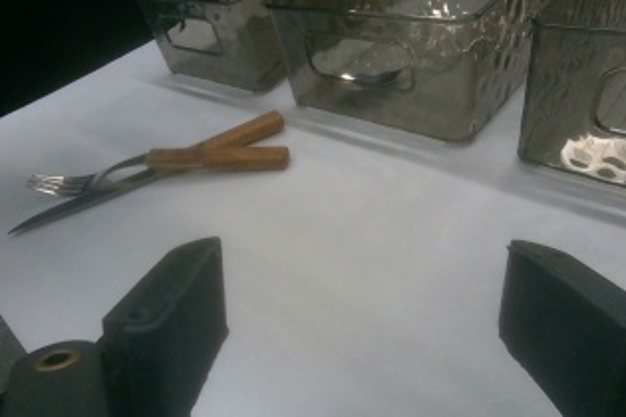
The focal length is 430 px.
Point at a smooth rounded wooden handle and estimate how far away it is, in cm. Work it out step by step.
Location: (193, 157)
Edge pixels: (146, 158), (289, 158)
Size in pixels = 289 − 146 = 143 px
True size ≈ 10.0 cm
Depth = focal length × true size / size in pixels = 430 × 10.0 / 143 = 30.1 cm
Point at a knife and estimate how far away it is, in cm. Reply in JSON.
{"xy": [223, 157], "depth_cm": 28.6}
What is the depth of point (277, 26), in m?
0.30
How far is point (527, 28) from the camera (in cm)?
26.6
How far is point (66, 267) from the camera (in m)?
0.26
